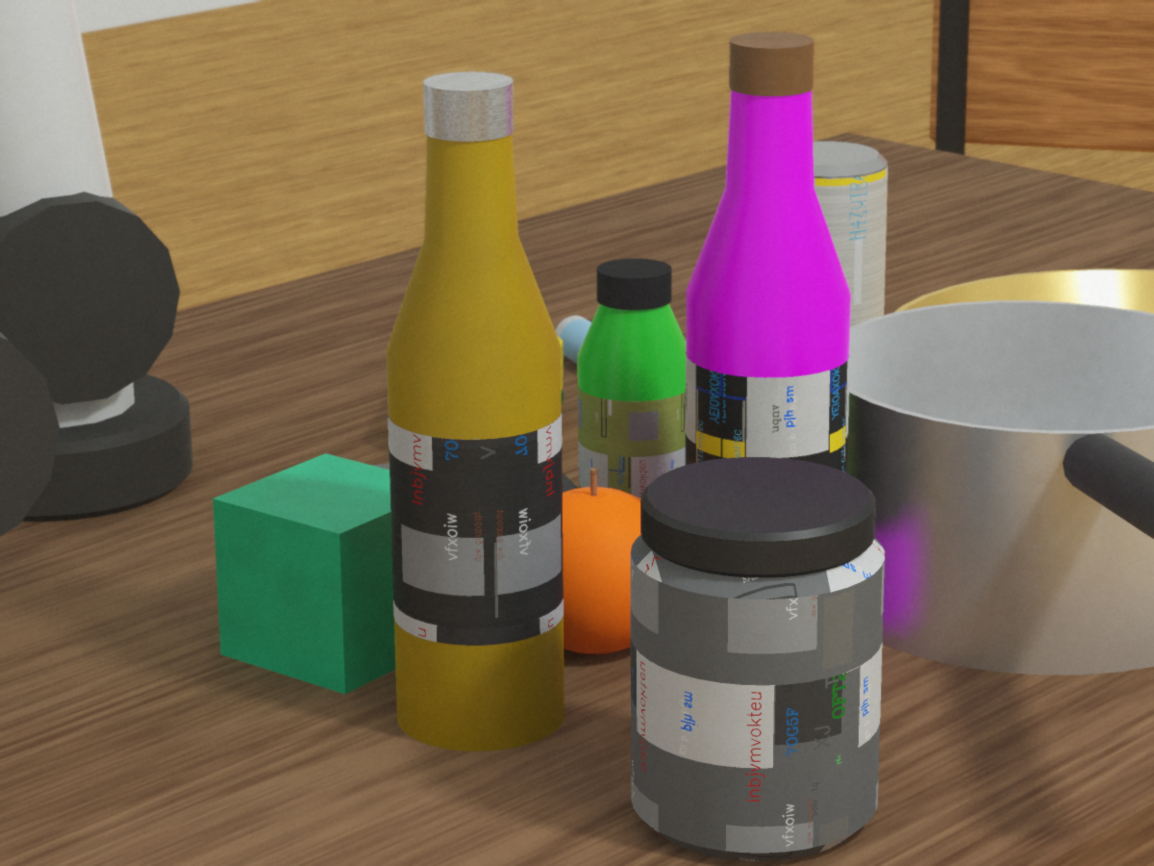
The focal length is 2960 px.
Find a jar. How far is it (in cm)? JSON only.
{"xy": [756, 657], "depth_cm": 92.2}
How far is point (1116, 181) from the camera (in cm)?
509.1
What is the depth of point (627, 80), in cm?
590.8
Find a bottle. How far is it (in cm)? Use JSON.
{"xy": [632, 379], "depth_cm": 117.0}
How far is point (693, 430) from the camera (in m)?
1.082
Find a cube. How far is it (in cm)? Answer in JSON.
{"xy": [309, 573], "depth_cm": 107.4}
